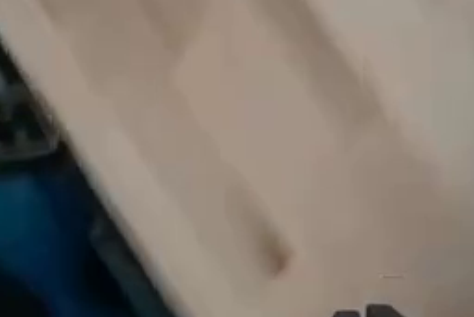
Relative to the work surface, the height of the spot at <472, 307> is 0.00 m.
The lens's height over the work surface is 0.27 m.
